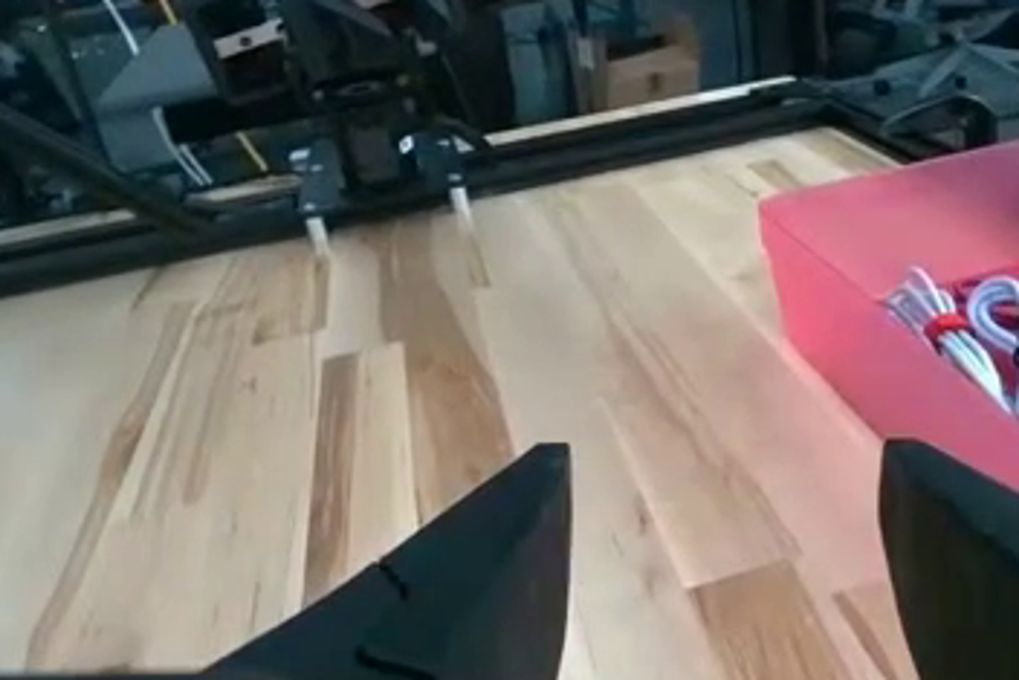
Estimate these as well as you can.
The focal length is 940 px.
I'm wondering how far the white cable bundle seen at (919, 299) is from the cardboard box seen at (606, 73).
301.6 cm

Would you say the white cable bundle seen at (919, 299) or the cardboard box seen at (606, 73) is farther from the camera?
the cardboard box

